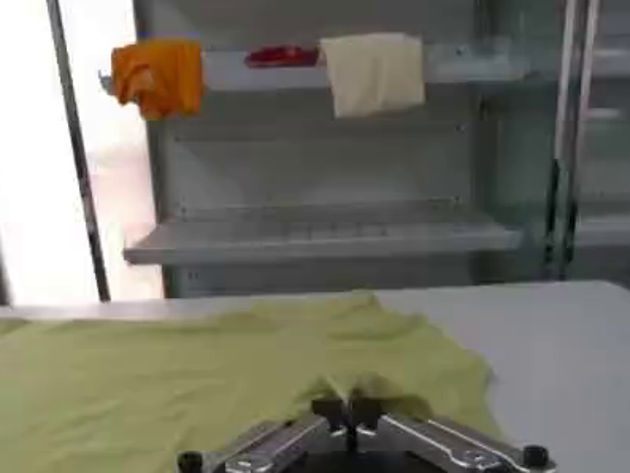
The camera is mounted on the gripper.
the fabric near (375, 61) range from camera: 42.4 in.
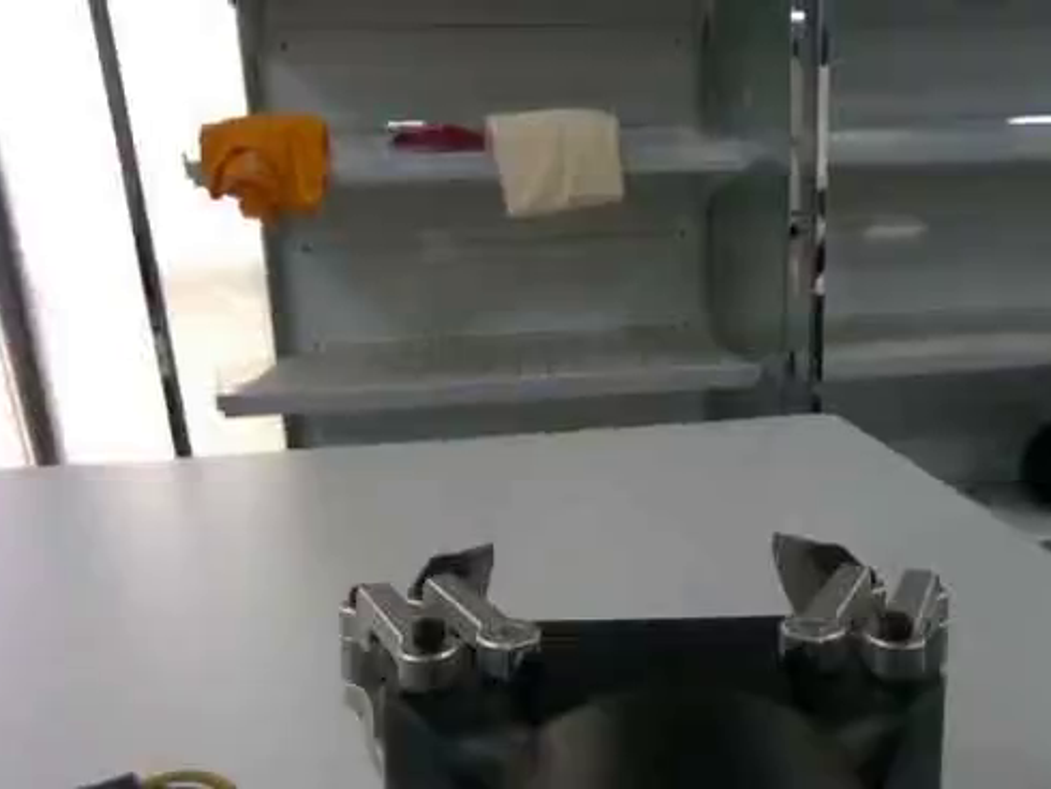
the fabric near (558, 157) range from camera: 44.1 in.
